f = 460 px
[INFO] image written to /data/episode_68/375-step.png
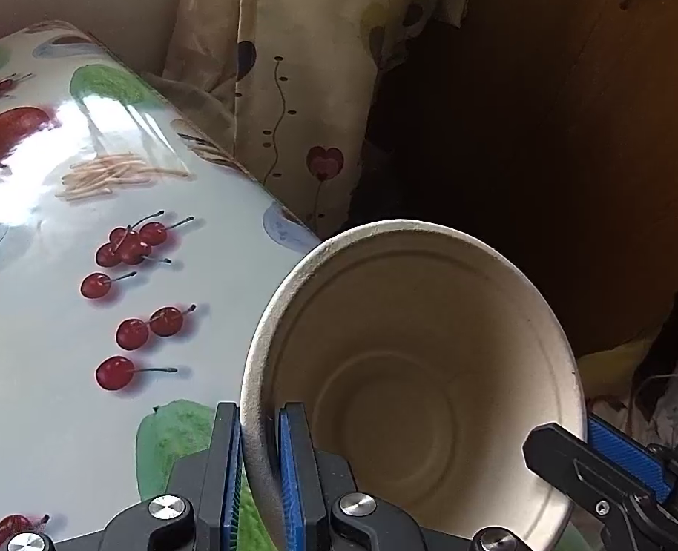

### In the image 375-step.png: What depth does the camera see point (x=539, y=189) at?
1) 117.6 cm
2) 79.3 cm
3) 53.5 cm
2

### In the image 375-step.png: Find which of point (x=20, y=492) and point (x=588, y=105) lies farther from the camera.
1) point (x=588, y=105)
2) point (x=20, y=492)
1

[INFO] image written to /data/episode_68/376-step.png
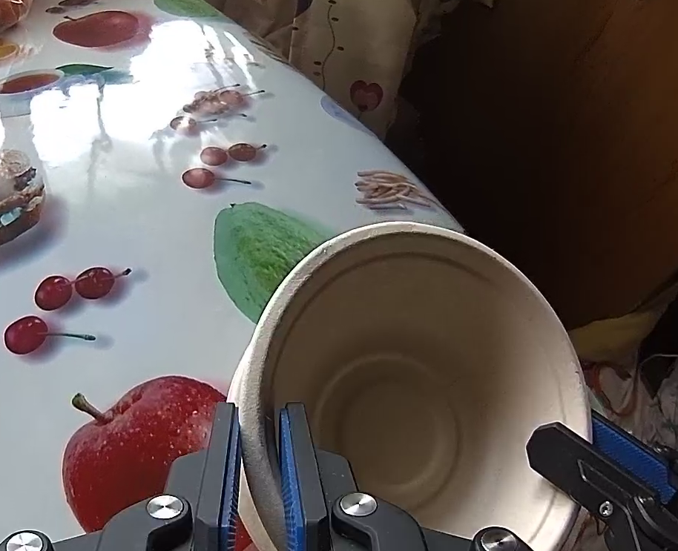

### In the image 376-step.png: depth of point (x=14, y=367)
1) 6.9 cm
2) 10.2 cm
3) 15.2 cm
3

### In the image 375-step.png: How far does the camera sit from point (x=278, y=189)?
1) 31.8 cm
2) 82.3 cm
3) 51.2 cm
3

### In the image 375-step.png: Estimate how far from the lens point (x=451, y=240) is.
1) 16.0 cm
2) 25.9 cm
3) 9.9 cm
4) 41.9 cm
1

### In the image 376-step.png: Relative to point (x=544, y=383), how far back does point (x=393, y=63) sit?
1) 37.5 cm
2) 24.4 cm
1

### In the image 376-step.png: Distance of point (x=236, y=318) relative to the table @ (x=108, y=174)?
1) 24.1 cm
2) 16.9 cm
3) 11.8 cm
3

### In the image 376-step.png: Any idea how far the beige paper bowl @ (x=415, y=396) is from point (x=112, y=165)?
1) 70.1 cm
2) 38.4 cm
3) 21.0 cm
3

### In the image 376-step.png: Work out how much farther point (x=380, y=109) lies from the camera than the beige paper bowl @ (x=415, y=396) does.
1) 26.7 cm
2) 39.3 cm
2

